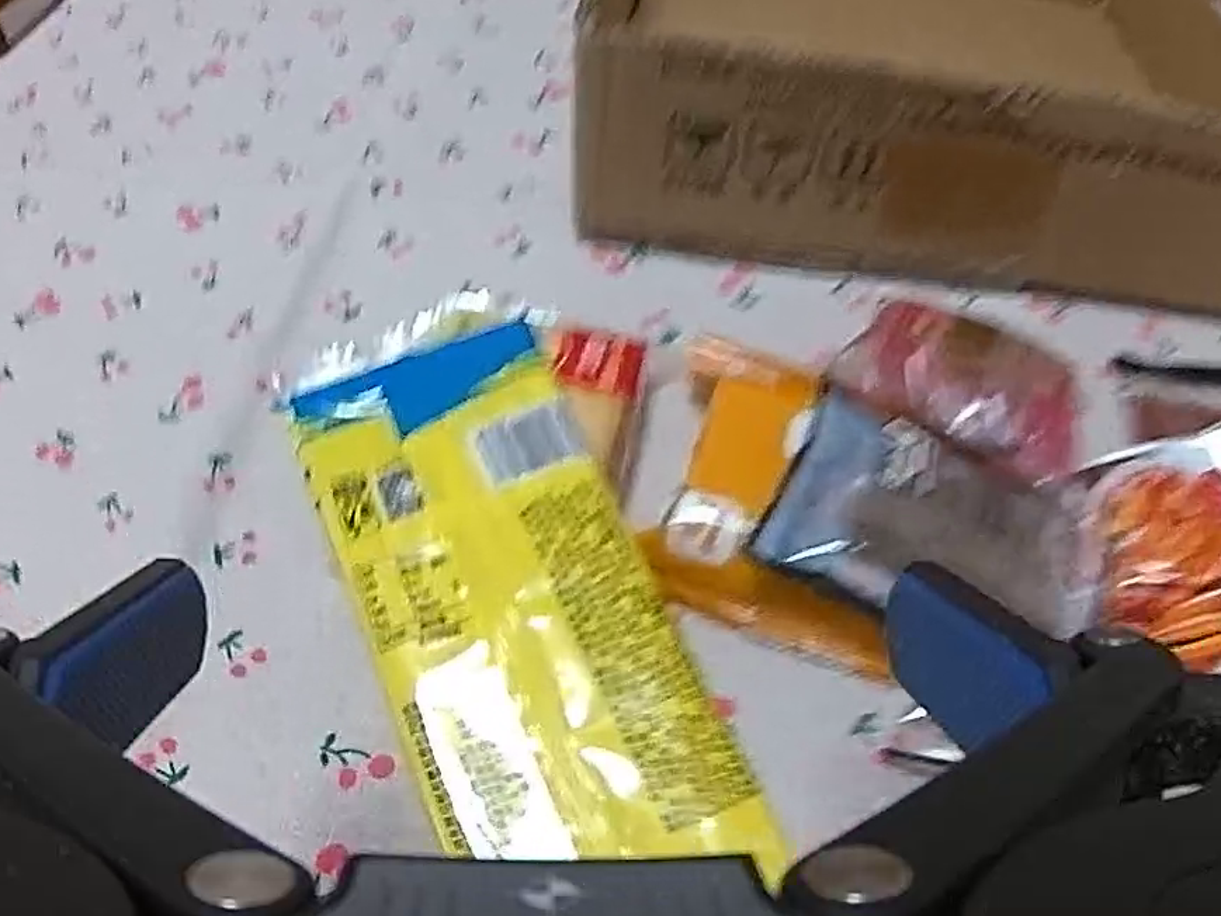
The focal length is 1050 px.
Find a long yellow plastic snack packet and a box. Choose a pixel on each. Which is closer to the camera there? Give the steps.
Long yellow plastic snack packet: at (557, 720), depth ≈ 20.4 cm
Box: at (970, 111), depth ≈ 28.8 cm
Compare the depths: 20.4 < 28.8
Closer: long yellow plastic snack packet
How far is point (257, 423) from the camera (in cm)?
28.8
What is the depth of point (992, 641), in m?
0.106
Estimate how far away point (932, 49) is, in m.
0.435
